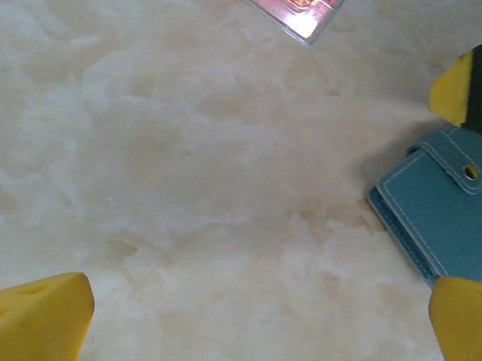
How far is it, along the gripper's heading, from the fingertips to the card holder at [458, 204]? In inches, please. 3.6 inches
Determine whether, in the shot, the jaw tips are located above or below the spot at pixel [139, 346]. Above
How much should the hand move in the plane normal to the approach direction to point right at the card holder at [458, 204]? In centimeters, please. Right: 11.0 centimeters; down: 2.8 centimeters
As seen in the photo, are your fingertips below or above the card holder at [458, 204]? Below
